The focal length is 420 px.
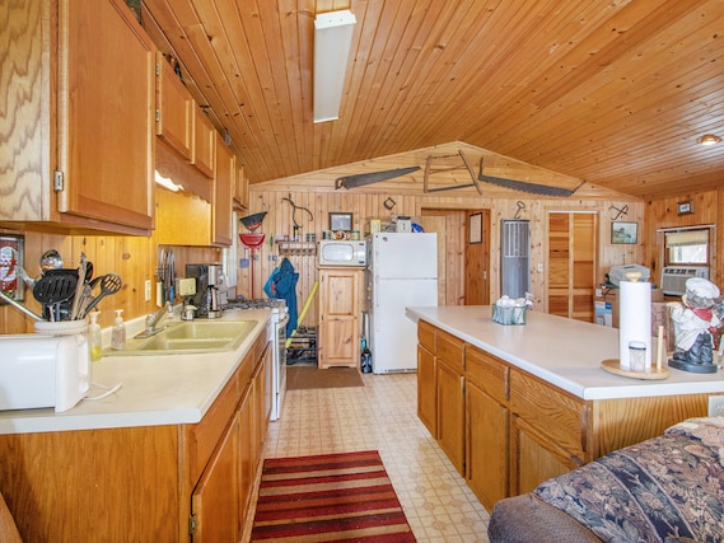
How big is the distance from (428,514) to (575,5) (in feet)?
9.16

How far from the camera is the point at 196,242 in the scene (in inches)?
98.2

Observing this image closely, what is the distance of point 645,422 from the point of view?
1292mm

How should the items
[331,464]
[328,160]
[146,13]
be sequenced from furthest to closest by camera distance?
1. [328,160]
2. [331,464]
3. [146,13]

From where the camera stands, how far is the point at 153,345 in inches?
80.8

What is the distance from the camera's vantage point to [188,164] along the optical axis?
1.96 meters

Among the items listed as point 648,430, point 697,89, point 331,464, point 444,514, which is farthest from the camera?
point 697,89

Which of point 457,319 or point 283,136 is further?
point 283,136

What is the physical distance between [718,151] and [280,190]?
4.69 meters

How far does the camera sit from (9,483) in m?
0.99

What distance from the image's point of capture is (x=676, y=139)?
12.9ft

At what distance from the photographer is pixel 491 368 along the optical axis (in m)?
1.86

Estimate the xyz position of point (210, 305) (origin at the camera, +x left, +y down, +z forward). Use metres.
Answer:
(1.05, 0.24, 2.89)

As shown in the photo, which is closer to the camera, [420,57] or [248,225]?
[420,57]

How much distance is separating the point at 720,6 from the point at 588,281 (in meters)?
4.24

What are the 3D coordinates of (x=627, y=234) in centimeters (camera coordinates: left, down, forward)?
(-381, -53, 587)

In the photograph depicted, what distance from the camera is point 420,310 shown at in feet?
9.88

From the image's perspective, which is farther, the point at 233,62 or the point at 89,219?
the point at 233,62

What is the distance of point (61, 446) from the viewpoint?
100 centimetres

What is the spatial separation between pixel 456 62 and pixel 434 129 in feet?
5.60

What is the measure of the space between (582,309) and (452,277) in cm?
190

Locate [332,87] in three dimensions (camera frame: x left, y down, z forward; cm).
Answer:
(18, -115, 259)

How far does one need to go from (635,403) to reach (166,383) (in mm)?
1448
